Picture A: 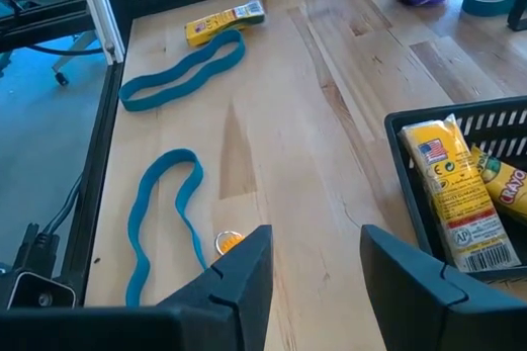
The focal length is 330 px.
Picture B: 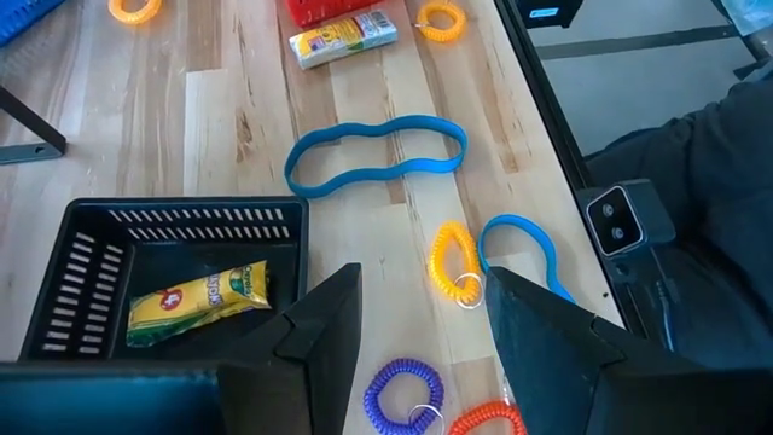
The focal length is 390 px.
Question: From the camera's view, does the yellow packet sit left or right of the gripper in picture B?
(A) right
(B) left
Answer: (B)

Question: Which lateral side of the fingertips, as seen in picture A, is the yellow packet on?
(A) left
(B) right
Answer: (B)

